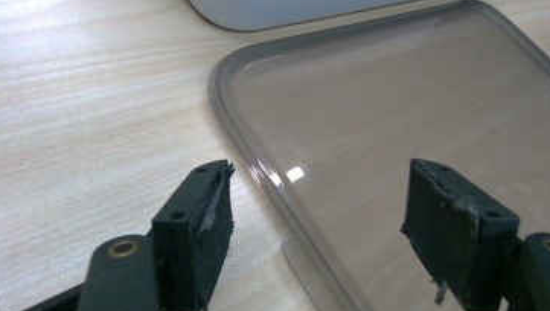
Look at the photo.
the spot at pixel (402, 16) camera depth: 25.8 cm
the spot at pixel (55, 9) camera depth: 16.7 cm
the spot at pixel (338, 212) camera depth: 15.3 cm
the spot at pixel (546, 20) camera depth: 35.7 cm
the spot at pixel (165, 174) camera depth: 13.9 cm
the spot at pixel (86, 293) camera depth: 5.5 cm
